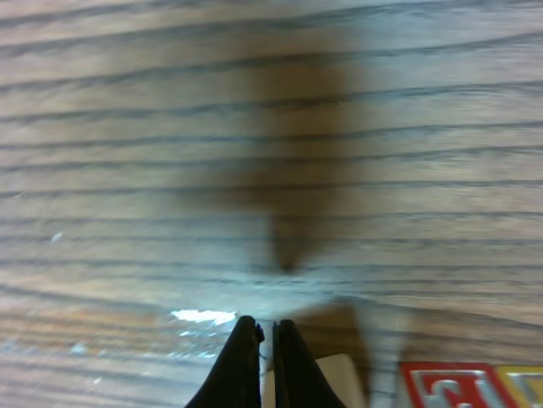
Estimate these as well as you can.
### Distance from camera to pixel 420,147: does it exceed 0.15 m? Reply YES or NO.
NO

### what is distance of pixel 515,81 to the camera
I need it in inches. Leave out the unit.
3.5

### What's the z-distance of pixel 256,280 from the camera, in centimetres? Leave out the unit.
11.3

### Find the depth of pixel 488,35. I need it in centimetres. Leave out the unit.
8.7

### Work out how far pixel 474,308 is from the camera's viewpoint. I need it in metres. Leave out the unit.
0.112

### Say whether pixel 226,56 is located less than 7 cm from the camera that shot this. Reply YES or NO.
NO

